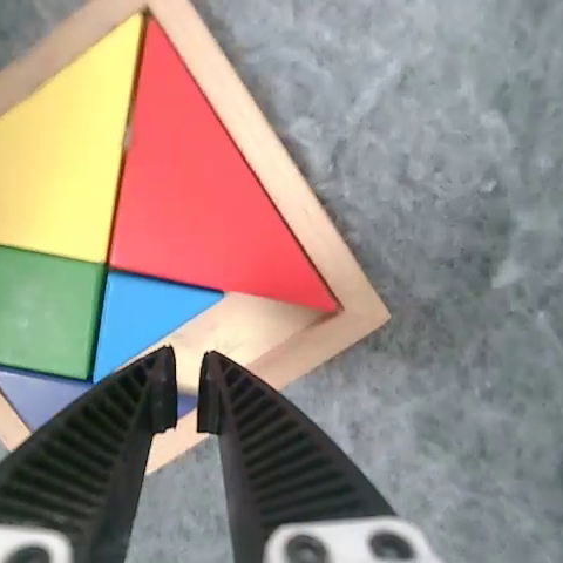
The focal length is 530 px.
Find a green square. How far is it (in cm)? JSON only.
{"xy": [38, 310], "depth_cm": 15.8}
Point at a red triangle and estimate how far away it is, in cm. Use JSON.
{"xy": [194, 199], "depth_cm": 15.2}
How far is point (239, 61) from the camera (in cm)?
15.4
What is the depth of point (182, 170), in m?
0.15
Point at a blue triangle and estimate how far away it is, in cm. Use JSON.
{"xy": [147, 323], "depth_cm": 15.9}
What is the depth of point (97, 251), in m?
0.15
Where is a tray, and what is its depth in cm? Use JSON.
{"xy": [257, 154], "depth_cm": 15.0}
